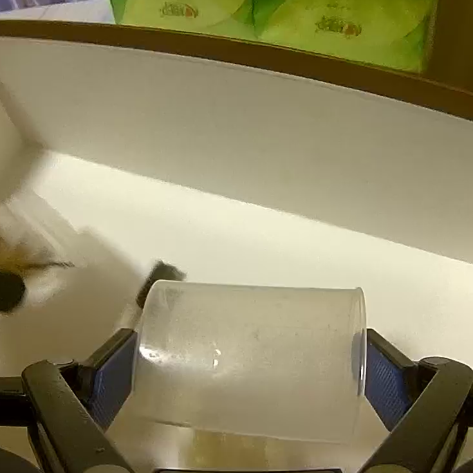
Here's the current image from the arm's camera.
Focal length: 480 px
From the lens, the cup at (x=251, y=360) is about 13 cm away.
